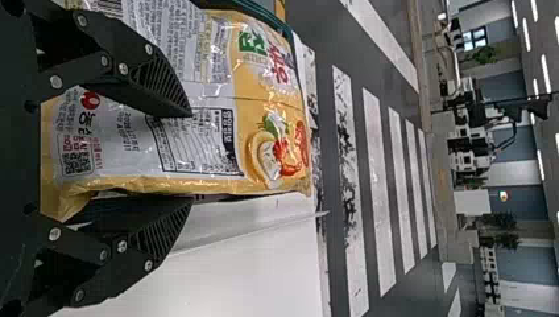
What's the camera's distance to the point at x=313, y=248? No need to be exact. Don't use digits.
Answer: sixty-two centimetres
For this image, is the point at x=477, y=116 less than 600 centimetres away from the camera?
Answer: no
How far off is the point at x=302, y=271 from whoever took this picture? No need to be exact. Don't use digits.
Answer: fifty-eight centimetres
